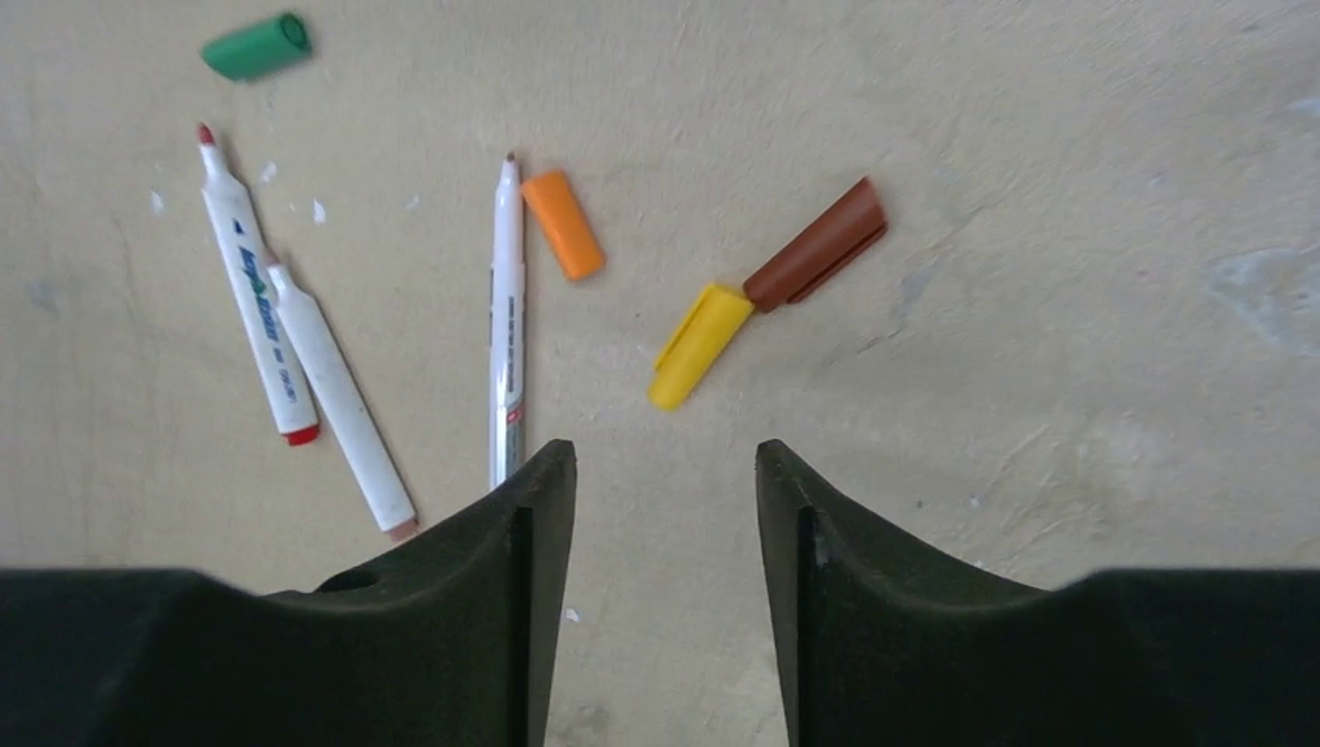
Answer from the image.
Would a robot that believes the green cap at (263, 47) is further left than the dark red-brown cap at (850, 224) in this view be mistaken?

no

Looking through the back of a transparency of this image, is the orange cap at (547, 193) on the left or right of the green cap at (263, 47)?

left

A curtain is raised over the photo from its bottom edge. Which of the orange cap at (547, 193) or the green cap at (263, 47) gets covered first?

the orange cap

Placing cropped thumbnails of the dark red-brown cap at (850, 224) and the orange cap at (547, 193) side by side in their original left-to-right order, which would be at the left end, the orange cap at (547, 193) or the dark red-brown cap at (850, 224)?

the orange cap

